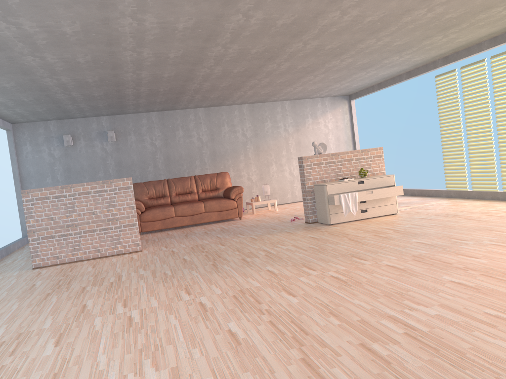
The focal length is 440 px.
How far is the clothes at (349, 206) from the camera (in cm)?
627.2
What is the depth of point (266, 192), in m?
9.440
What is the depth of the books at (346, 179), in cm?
666.2
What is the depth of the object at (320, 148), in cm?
694.0
